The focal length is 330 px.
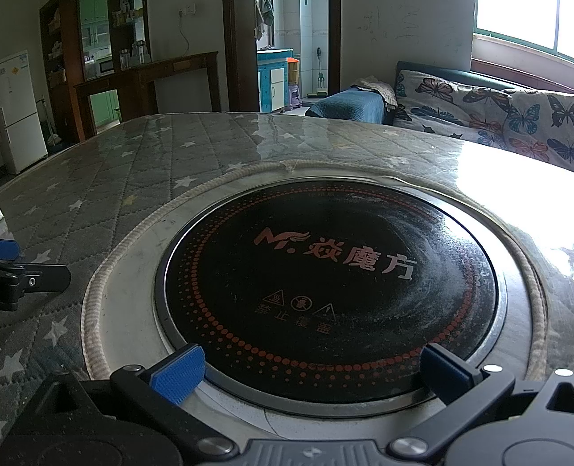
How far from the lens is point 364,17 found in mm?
1651

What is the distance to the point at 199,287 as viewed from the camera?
0.665 ft

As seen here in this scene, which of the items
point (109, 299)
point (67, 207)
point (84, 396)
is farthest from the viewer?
point (67, 207)

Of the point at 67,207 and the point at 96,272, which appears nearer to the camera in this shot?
the point at 96,272

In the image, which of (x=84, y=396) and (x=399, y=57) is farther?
(x=399, y=57)

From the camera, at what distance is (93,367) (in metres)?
0.14

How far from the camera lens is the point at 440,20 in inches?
57.36

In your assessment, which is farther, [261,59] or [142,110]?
[261,59]

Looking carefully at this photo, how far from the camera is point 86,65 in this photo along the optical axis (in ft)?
11.57

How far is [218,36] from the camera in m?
2.12

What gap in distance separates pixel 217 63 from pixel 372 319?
252.2 centimetres

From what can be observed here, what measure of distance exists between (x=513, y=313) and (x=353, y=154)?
0.847ft

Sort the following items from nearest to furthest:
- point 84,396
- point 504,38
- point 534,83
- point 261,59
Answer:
1. point 84,396
2. point 534,83
3. point 504,38
4. point 261,59

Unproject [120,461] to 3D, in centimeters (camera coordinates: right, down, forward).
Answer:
(-3.4, 4.3, 4.8)

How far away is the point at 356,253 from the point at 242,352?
0.10m

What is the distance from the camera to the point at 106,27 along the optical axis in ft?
11.62

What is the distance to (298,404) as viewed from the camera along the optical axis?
0.13 m

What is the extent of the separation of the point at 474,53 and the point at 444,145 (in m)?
2.18

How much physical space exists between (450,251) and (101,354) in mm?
237

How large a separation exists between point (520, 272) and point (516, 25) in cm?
266.9

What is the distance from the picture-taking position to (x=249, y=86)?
2.40 m

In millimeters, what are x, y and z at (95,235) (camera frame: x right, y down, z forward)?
(-171, -2, 261)

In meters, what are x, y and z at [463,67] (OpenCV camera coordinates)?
(0.970, -0.984, 1.533)
